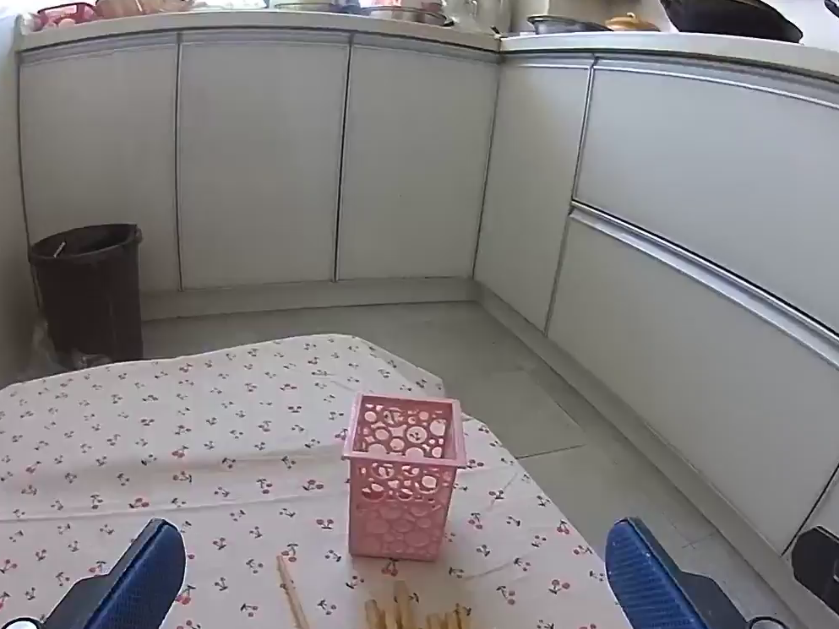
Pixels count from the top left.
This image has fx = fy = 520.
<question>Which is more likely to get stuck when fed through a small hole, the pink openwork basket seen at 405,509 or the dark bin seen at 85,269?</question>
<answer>the dark bin</answer>
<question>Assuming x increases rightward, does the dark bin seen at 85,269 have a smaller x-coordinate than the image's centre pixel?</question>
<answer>yes</answer>
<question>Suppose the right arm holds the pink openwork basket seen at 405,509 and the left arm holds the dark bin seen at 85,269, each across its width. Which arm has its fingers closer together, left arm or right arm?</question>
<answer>right arm</answer>
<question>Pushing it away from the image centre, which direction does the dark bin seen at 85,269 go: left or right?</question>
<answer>left</answer>
